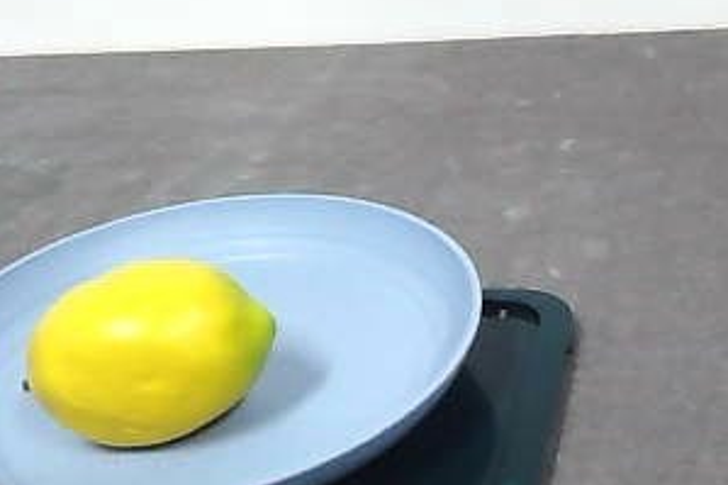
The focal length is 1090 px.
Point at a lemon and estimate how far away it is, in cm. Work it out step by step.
Location: (149, 347)
Opposite edges: (71, 427), (224, 274)
Size in pixels = √((224 − 71)² + (427 − 274)²) = 216 px
Actual size ≈ 6.8 cm
Depth = focal length × actual size / size in pixels = 1090 × 6.8 / 216 = 34.3 cm
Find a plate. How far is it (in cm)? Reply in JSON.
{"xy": [371, 293], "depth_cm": 42.0}
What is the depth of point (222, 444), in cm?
36.1
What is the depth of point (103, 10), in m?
0.787
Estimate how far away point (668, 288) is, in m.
0.438
